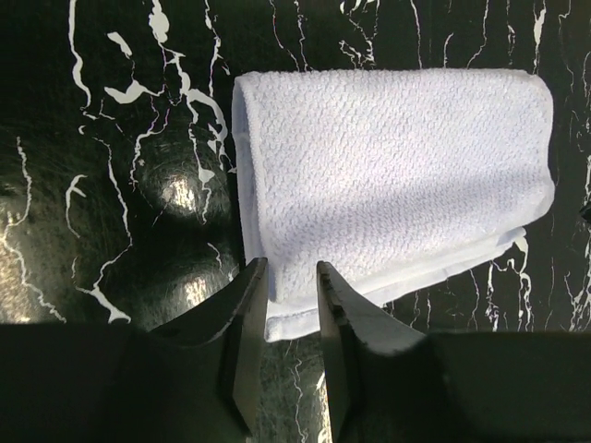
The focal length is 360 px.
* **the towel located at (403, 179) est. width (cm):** 14.6
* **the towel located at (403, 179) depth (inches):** 8.2
